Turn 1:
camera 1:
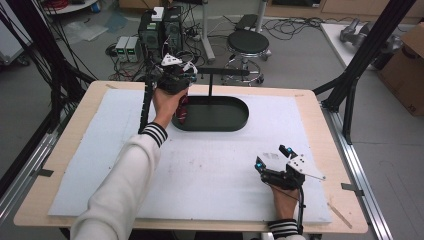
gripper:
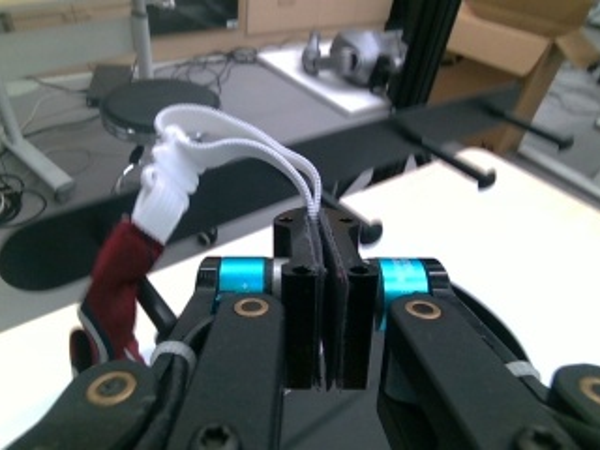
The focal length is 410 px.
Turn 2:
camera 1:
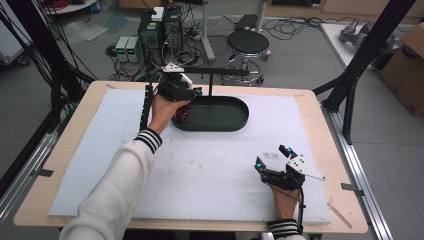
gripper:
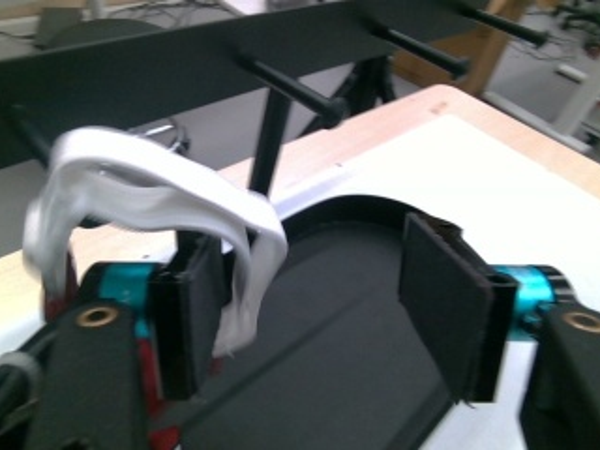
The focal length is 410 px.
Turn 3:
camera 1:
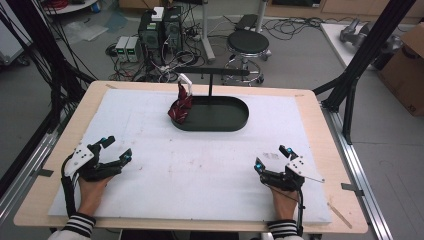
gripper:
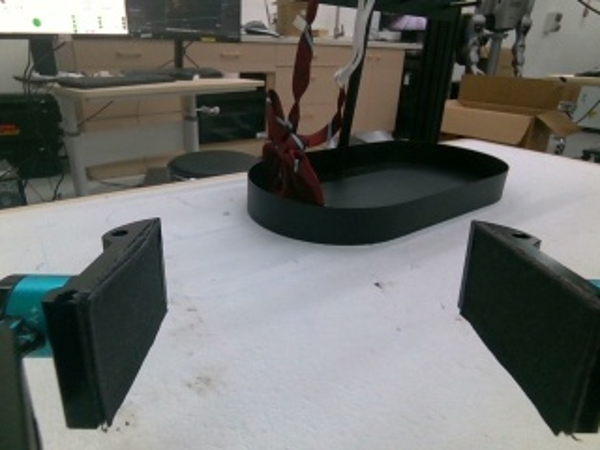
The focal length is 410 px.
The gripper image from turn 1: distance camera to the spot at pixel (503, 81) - 1.74 m
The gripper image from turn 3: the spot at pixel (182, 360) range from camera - 0.19 m
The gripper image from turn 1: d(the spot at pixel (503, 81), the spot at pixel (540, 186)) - 1.40 m
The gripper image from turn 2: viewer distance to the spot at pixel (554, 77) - 2.34 m
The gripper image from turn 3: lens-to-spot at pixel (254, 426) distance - 0.16 m
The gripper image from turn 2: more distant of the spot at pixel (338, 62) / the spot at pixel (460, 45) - the spot at pixel (460, 45)
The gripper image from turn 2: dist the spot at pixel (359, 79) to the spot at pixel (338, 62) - 1.24 m
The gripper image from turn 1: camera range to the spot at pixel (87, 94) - 1.87 m
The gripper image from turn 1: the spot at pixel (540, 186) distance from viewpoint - 0.56 m
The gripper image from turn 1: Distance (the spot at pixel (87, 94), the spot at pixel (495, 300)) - 2.04 m
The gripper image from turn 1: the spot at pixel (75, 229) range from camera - 0.10 m
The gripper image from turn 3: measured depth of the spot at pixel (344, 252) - 0.30 m
